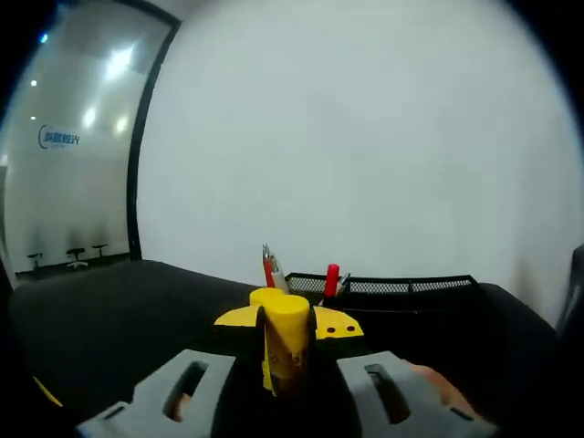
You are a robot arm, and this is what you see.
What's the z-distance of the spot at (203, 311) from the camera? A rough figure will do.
Around 12 in.
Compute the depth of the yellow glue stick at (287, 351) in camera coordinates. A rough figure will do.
Depth: 4 in.
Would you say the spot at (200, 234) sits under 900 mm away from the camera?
yes
